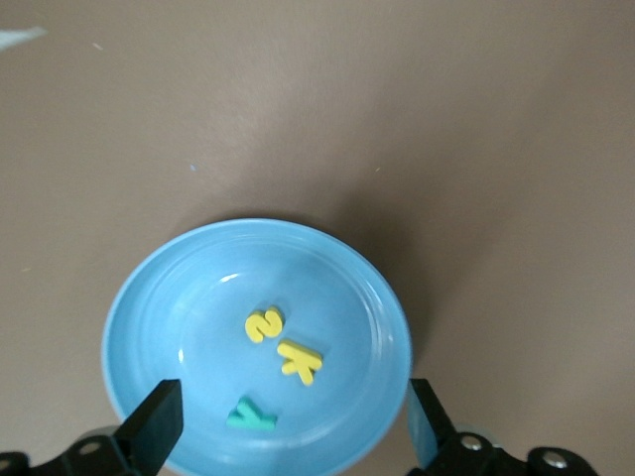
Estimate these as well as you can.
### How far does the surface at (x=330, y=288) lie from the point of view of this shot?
251 mm

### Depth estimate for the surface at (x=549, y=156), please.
247 mm

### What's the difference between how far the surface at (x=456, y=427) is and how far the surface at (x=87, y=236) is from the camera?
44 mm

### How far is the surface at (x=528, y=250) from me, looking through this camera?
262 mm

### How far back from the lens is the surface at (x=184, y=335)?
258 mm

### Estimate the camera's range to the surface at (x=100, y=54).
222 mm

